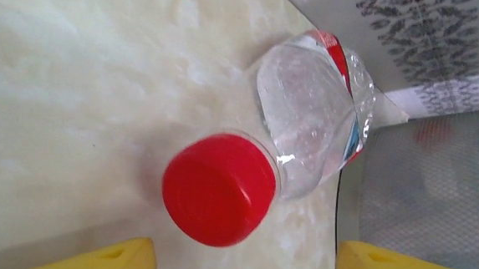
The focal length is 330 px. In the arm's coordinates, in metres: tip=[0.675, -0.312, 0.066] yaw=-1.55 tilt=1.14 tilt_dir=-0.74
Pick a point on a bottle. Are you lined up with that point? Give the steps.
Bottle: pixel (300, 107)
Where the gripper would land if lowered straight down: (234, 254)
Offset right in the picture ≈ 0.037 m
Offset up in the picture ≈ 0.056 m
Picture right, in the arm's axes = (cos(yaw), sin(yaw)) = (cos(-1.55), sin(-1.55)) = (0.021, -1.000)
Picture up, in the arm's axes = (-sin(yaw), cos(yaw)) = (1.000, 0.021)
Move = offset right × picture right + offset up × picture up = 0.037 × (0.021, -1.000) + 0.056 × (1.000, 0.021) = (0.057, -0.036) m
New position = tip + move = (0.675, -0.312) + (0.057, -0.036) = (0.732, -0.348) m
Length of the move = √(0.057² + (-0.036)²) = 0.067 m
Lined up (within 0.02 m)? 0.067 ≥ 0.02, so no
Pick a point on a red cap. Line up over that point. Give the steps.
Red cap: pixel (218, 183)
Where the gripper would land if lowered straight down: (234, 254)
Offset right in the picture ≈ -0.014 m
Offset up in the picture ≈ 0.019 m
Picture right, in the arm's axes = (cos(yaw), sin(yaw)) = (cos(-1.55), sin(-1.55)) = (0.021, -1.000)
Picture up, in the arm's axes = (-sin(yaw), cos(yaw)) = (1.000, 0.021)
Move = offset right × picture right + offset up × picture up = -0.014 × (0.021, -1.000) + 0.019 × (1.000, 0.021) = (0.019, 0.014) m
New position = tip + move = (0.675, -0.312) + (0.019, 0.014) = (0.694, -0.298) m
Length of the move = √(0.019² + 0.014²) = 0.024 m
Lined up to begin with (within 0.02 m)? 0.024 ≥ 0.02, so no
